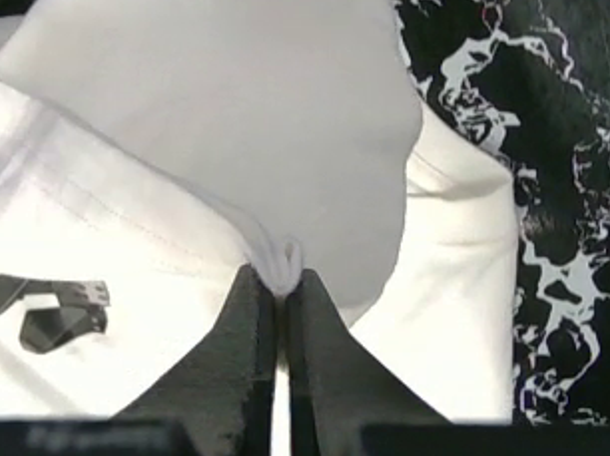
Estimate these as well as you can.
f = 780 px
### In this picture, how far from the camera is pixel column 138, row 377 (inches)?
16.2 inches

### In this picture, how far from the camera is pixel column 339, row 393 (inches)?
3.5 inches

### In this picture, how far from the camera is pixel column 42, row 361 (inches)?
16.3 inches

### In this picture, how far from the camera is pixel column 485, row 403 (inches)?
14.9 inches

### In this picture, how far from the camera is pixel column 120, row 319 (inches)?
15.7 inches

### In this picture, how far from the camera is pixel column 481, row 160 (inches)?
13.3 inches

